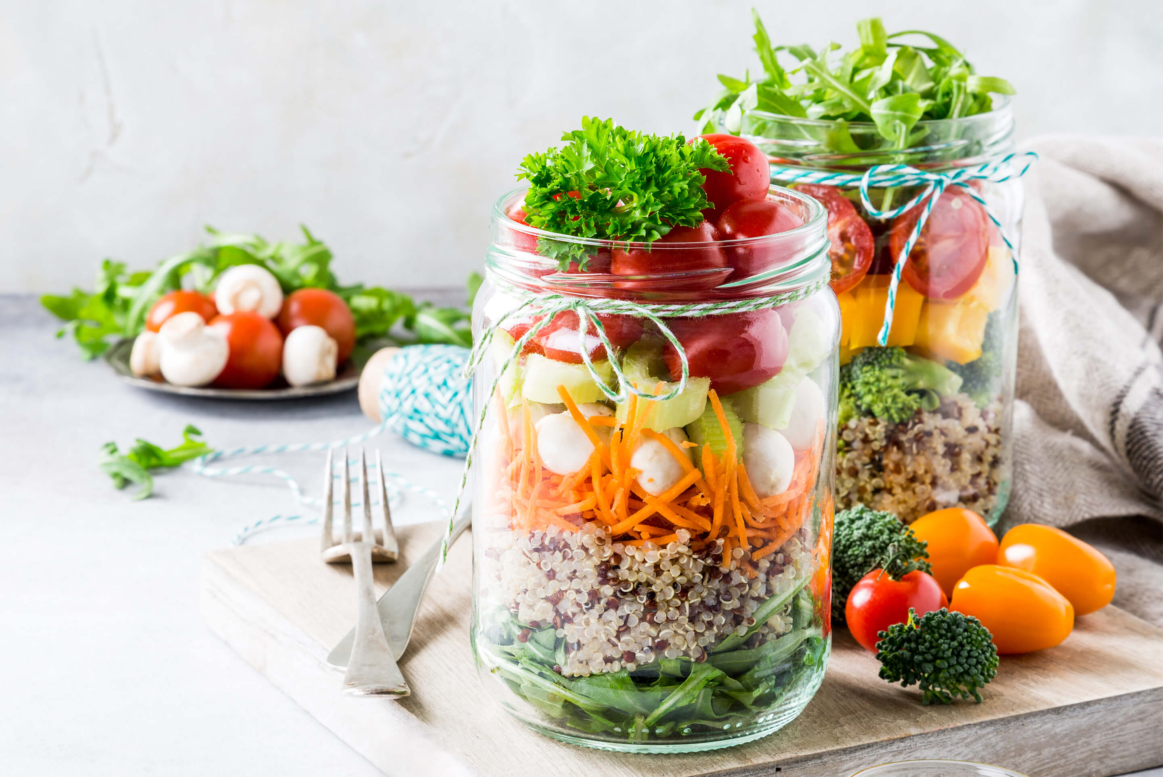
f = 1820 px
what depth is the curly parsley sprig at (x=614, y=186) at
About 468 mm.
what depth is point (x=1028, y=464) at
About 690 mm.
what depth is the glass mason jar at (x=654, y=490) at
About 467 mm.
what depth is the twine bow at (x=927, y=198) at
About 593 mm.
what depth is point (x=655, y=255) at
About 461 mm.
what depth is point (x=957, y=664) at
About 518 mm.
